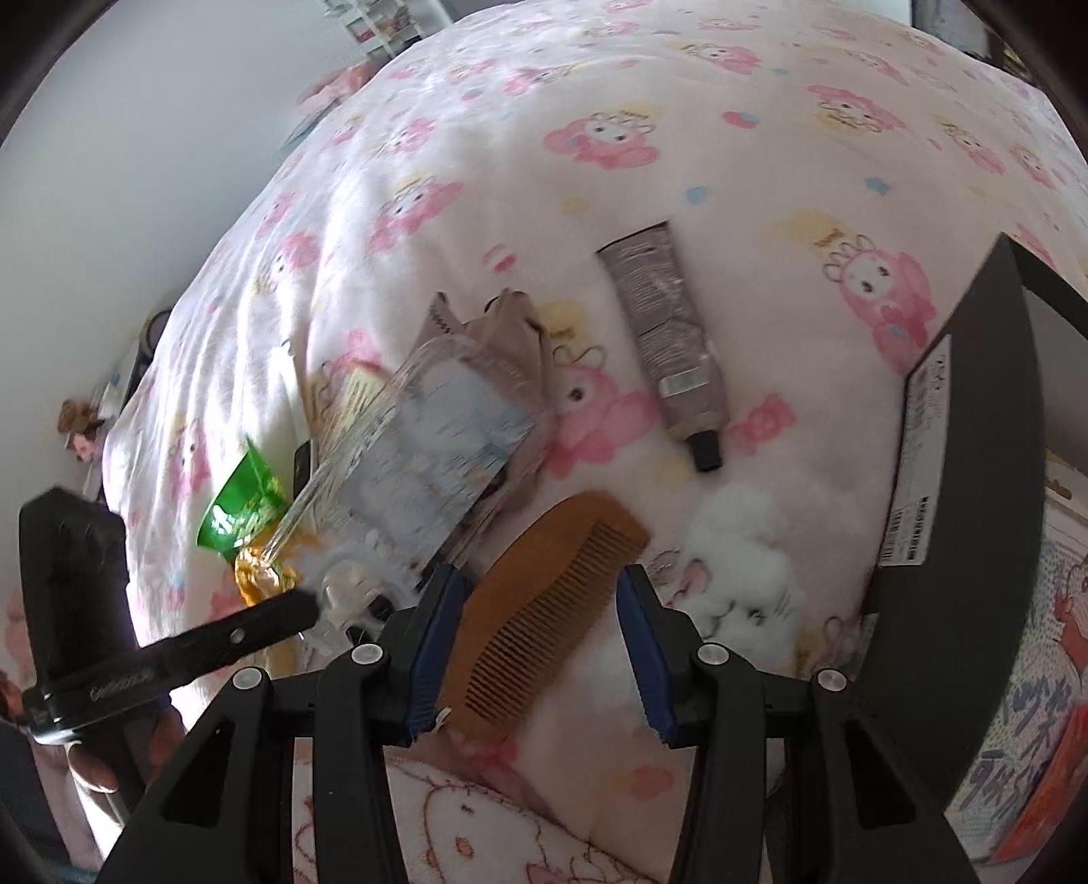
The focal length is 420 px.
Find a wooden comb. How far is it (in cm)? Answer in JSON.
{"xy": [538, 613], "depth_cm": 16.6}
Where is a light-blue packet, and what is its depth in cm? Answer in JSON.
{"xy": [436, 456], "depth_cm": 16.4}
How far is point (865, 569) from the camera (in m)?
0.132
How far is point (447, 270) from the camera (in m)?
0.234
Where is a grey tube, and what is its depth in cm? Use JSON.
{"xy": [670, 341], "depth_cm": 18.3}
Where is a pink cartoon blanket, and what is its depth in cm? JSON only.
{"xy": [613, 171], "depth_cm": 21.9}
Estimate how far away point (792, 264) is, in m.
0.169
